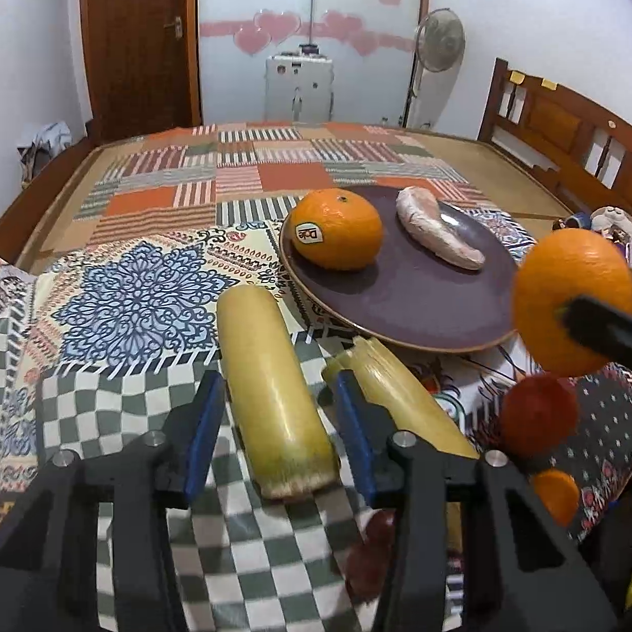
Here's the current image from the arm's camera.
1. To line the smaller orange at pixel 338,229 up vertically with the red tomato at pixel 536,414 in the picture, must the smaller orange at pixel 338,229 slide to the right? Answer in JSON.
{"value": "yes"}
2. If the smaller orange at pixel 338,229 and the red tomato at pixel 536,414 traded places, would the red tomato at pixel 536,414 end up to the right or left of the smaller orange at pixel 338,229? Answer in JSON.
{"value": "left"}
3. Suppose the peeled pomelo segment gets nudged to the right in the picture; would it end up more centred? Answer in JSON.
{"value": "no"}
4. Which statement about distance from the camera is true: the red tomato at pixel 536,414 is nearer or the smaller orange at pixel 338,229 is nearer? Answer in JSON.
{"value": "the red tomato is nearer"}
